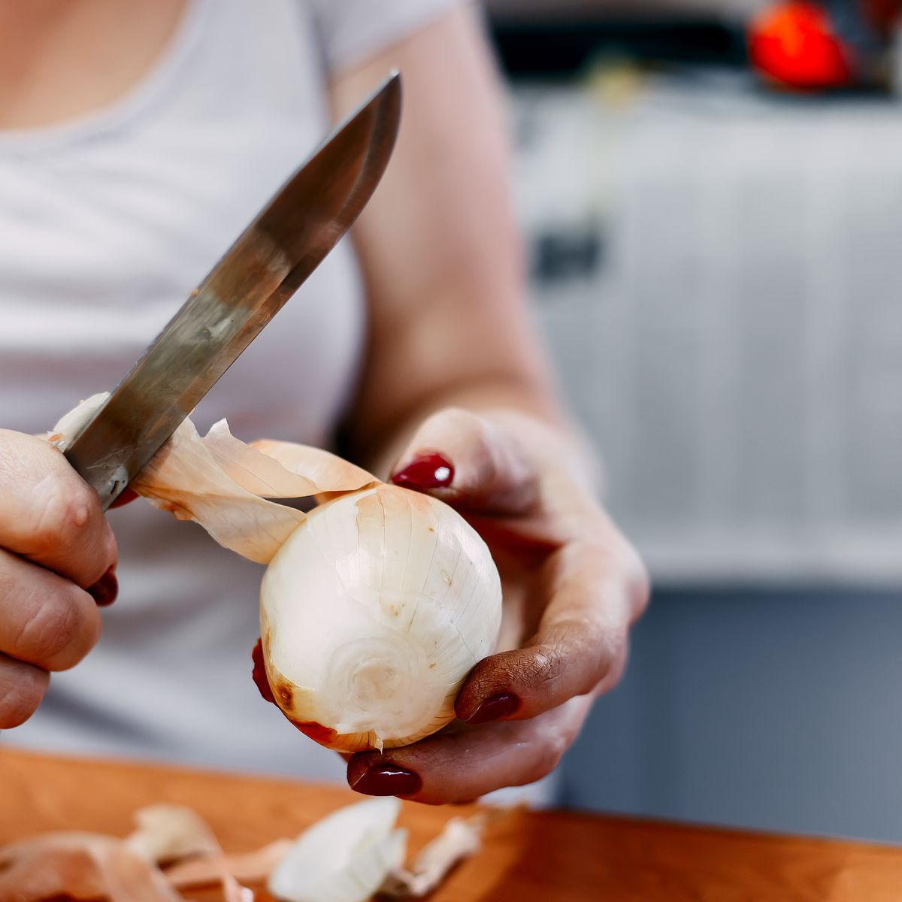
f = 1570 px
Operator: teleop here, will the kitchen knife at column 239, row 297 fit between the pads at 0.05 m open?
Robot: Yes
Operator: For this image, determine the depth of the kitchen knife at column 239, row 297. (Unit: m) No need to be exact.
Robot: 0.49
